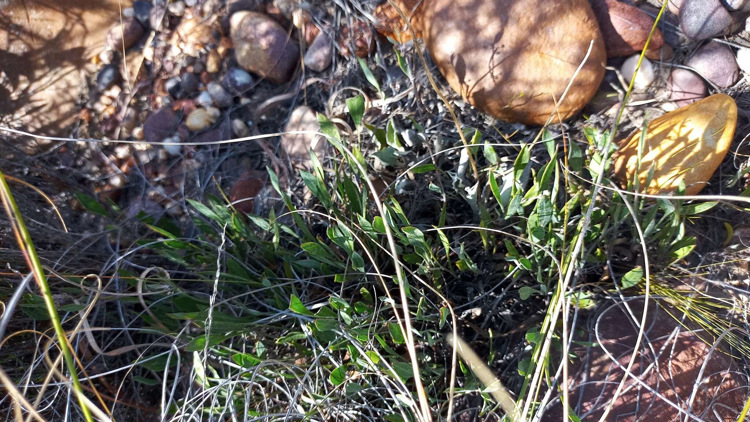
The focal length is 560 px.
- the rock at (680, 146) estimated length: 122 millimetres
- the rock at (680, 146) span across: 73 millimetres
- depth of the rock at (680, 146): 503 millimetres
